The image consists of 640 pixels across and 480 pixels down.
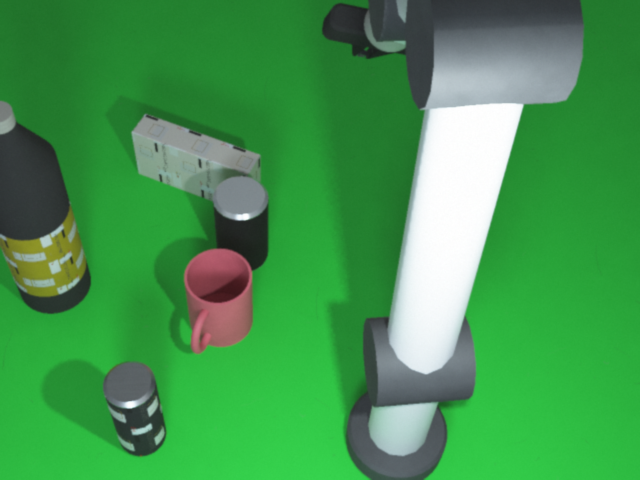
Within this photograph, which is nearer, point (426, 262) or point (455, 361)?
point (426, 262)

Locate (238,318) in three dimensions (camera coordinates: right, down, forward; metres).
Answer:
(-0.095, 0.092, 1.076)

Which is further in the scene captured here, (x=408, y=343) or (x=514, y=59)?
(x=408, y=343)

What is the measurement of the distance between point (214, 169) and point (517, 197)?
419 millimetres

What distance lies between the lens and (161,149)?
1.20m

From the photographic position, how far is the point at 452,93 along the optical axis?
57.3cm

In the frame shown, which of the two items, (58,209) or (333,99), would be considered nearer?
(58,209)

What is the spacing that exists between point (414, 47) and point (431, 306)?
9.82 inches

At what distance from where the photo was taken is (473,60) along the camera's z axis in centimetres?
55.7

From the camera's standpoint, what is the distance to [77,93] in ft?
4.42

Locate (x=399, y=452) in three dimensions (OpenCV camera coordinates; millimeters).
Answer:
(87, 231, 1002)

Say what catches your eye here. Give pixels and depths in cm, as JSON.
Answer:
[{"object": "mug", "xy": [218, 286], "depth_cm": 114.2}]

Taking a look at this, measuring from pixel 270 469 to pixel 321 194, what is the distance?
398 millimetres

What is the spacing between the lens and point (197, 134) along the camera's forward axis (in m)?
1.20

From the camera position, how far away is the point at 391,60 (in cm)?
141.9

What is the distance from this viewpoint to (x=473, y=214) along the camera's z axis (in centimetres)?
68.4

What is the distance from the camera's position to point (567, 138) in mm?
1341

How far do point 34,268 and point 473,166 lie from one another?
23.63 inches
